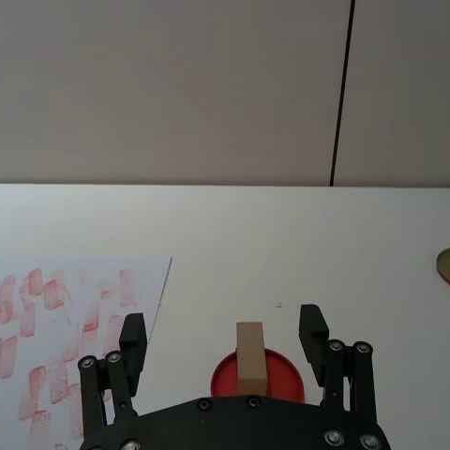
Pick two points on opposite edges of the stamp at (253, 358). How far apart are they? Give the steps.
Actual span ≈ 1.9 cm
Opposite edges: (236, 359), (265, 358)
Span in the image = √((265 − 236)² + (359 − 358)²) = 29 px
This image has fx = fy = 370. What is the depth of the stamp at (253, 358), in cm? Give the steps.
Distance = focal length × actual span / span in the image = 370 × 1.9 / 29 = 24.2 cm
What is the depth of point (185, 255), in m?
0.380
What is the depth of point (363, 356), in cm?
14.8
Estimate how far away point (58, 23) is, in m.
0.396
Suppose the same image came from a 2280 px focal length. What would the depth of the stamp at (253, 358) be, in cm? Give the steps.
Distance = focal length × actual span / span in the image = 2280 × 1.9 / 29 = 149.4 cm
